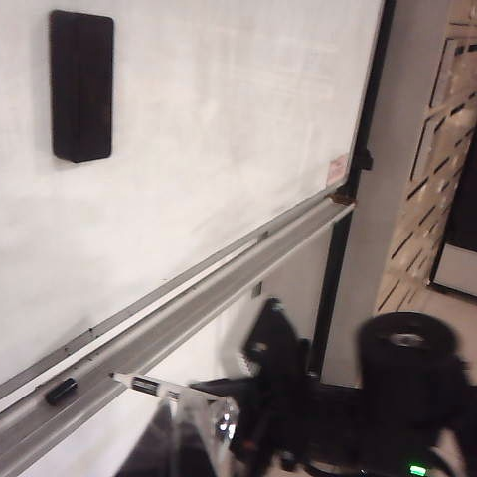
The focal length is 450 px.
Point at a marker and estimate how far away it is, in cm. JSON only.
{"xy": [164, 390], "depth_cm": 41.0}
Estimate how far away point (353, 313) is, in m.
1.364
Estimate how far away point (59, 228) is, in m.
0.449
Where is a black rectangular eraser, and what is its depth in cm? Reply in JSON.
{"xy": [80, 39], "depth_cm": 37.6}
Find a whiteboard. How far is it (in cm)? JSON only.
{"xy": [238, 94], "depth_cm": 63.1}
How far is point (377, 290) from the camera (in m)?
1.299
